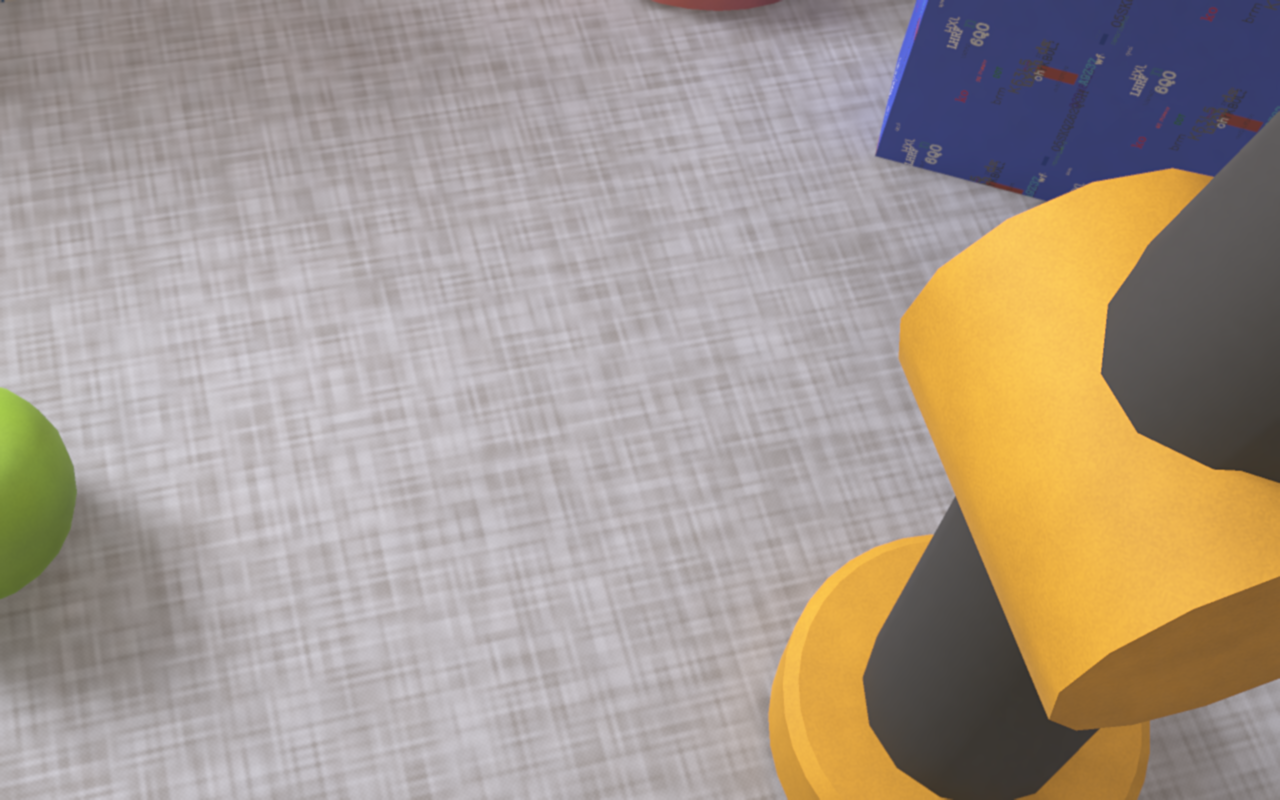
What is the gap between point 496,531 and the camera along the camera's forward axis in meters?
0.551

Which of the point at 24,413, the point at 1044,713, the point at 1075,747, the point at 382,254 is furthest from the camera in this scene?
the point at 382,254

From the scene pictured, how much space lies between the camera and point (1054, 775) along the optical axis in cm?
48.9

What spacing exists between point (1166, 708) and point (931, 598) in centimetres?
6.9

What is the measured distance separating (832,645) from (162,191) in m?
0.294

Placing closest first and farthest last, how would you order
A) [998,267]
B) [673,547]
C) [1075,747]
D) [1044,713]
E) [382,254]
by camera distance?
1. [998,267]
2. [1044,713]
3. [1075,747]
4. [673,547]
5. [382,254]

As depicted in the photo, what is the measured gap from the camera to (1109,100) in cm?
59.1

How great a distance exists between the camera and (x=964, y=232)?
63.2 centimetres

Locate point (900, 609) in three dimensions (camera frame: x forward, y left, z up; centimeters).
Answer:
(45.8, -7.1, -5.7)

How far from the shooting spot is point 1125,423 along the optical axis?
0.331 m

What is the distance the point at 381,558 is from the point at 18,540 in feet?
0.369

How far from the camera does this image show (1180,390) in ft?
1.046

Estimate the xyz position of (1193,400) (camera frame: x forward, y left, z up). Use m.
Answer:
(0.318, -0.105, 0.000)

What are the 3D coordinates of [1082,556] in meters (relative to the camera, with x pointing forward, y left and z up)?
(0.331, -0.087, -0.031)

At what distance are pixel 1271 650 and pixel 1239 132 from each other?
28.3cm

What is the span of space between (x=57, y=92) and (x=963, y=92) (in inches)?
13.20

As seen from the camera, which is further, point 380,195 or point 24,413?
point 380,195

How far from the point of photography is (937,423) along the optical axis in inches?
14.80

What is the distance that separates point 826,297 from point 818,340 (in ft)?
0.063

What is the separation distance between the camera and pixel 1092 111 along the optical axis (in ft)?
1.959

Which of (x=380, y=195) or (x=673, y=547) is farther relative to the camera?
(x=380, y=195)

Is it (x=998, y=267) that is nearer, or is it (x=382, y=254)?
(x=998, y=267)

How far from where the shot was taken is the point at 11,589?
49.8 centimetres
